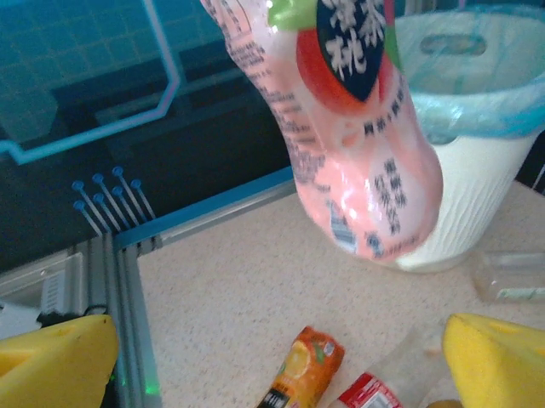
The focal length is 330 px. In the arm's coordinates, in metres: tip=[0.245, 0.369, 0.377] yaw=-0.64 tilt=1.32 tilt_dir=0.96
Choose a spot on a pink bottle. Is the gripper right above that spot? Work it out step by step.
Pink bottle: pixel (320, 59)
Spot straight below the gripper: below the picture
Gap right in the picture ≈ 0.021 m
Gap up in the picture ≈ 0.071 m
Picture right, in the arm's axes = (cos(yaw), sin(yaw)) = (cos(-0.64), sin(-0.64)) = (0.802, -0.597)
Picture up, in the arm's axes = (-sin(yaw), cos(yaw)) = (0.597, 0.802)
Move = gap right · picture right + gap up · picture up = 0.021 · (0.802, -0.597) + 0.071 · (0.597, 0.802) = (0.059, 0.044) m
Target = tip + move = (0.245, 0.369) + (0.059, 0.044) = (0.304, 0.413) m
Distance to move = √(0.059² + 0.044²) = 0.074 m
Lined up (within 0.02 m)? 0.074 ≥ 0.02, so no
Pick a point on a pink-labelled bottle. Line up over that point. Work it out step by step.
Pink-labelled bottle: pixel (400, 380)
Spot straight below the gripper: below the picture
Gap right in the picture ≈ 0.107 m
Gap up in the picture ≈ 0.119 m
Picture right, in the arm's axes = (cos(yaw), sin(yaw)) = (cos(-0.64), sin(-0.64)) = (0.802, -0.597)
Picture up, in the arm's axes = (-sin(yaw), cos(yaw)) = (0.597, 0.802)
Move = gap right · picture right + gap up · picture up = 0.107 · (0.802, -0.597) + 0.119 · (0.597, 0.802) = (0.157, 0.032) m
Target = tip + move = (0.245, 0.369) + (0.157, 0.032) = (0.402, 0.401) m
Distance to move = √(0.157² + 0.032²) = 0.160 m
Lined up already (within 0.02 m)? 0.160 ≥ 0.02, so no
